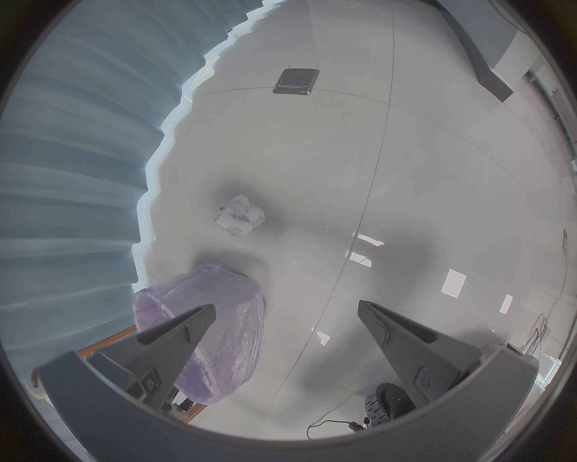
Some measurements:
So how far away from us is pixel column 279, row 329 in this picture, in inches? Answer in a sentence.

The camera sees pixel column 279, row 329 at a depth of 14.9 inches.

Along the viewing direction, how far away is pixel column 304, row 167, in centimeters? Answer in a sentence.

Seen from the camera, pixel column 304, row 167 lies at a depth of 35.8 centimeters.

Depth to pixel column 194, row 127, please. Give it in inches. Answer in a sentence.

The estimated depth of pixel column 194, row 127 from the camera is 18.1 inches.

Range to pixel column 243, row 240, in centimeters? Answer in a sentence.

The camera is separated from pixel column 243, row 240 by 40.3 centimeters.

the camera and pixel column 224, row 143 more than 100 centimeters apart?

Nope

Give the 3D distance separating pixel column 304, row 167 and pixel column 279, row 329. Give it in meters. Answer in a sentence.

Going straight from pixel column 304, row 167 to pixel column 279, row 329 covers 0.427 meters.

